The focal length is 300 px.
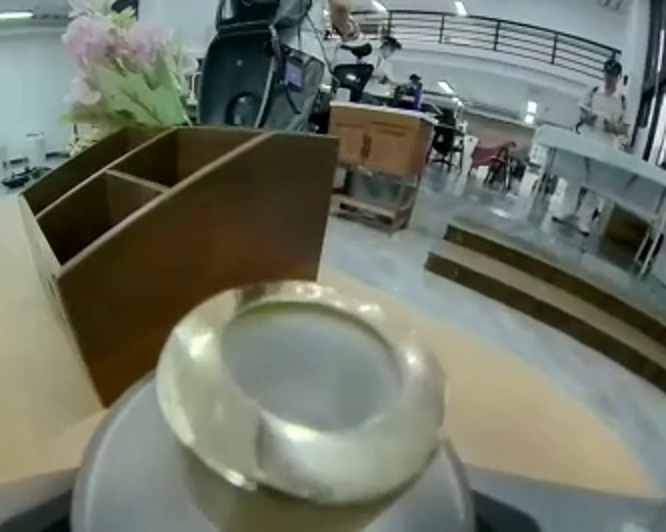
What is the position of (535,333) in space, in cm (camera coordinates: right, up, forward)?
(89.0, -26.4, 124.1)

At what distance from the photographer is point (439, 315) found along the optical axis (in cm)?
119.5

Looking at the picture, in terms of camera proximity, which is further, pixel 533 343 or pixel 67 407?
pixel 533 343

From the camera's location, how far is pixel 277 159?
145mm

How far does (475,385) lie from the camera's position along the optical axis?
17.7 centimetres

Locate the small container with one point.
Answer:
(301, 385)

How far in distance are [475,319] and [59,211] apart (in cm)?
135.0

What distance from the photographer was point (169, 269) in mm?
113

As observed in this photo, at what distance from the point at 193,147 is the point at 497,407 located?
0.245m

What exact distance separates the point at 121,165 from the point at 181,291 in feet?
0.340

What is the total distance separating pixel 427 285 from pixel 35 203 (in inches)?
55.62

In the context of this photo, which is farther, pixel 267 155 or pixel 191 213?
pixel 267 155

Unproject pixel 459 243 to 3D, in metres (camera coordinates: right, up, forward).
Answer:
(0.713, 0.137, 1.734)

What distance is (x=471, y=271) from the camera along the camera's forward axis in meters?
1.466

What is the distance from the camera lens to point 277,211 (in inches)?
6.19

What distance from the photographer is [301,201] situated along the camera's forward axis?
170 millimetres

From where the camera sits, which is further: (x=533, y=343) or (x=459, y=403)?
(x=533, y=343)

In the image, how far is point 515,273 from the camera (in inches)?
60.58
